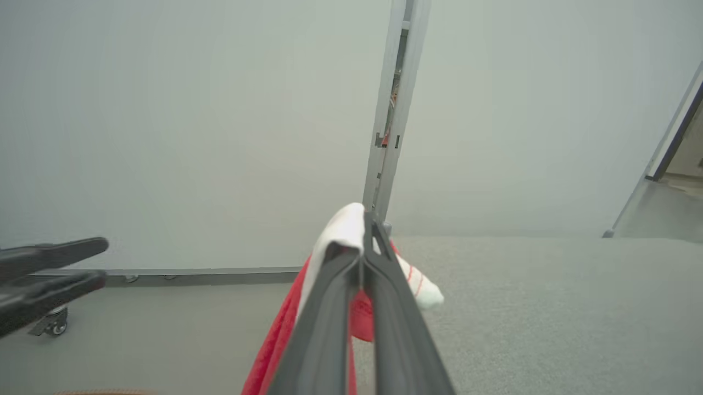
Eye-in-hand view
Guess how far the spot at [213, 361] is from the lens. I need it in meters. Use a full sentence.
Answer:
Along the camera's viewing axis, the spot at [213, 361] is 0.605 meters out.
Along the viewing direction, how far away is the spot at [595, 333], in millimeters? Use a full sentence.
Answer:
Seen from the camera, the spot at [595, 333] lies at a depth of 329 millimeters.
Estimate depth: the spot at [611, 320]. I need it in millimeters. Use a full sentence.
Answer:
The camera is separated from the spot at [611, 320] by 351 millimeters.
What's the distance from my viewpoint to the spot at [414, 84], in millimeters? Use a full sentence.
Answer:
The spot at [414, 84] appears at a camera distance of 655 millimeters.
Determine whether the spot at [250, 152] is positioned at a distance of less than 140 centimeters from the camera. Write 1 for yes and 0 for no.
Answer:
1
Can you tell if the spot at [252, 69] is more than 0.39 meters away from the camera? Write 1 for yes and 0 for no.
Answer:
1
